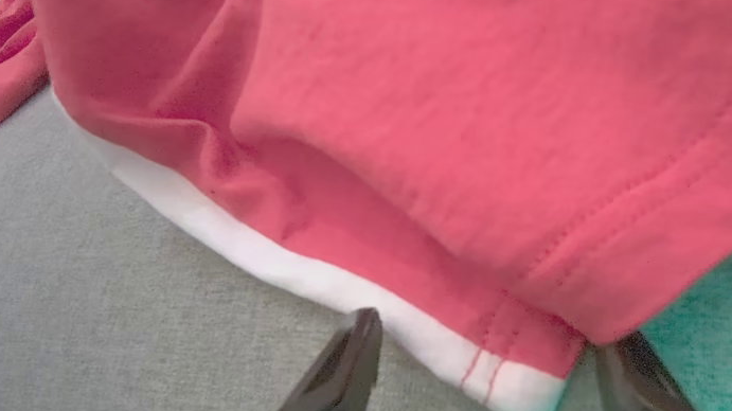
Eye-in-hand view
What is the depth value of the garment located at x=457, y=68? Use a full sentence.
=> From where the picture was taken, the garment located at x=457, y=68 is about 11.1 centimeters away.
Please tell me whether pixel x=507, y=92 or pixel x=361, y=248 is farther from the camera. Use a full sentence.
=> Between pixel x=507, y=92 and pixel x=361, y=248, the greater distance from the camera belongs to pixel x=361, y=248.
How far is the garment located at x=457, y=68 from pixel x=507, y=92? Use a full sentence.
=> The distance separating the garment located at x=457, y=68 and pixel x=507, y=92 is roughly 1.3 centimeters.
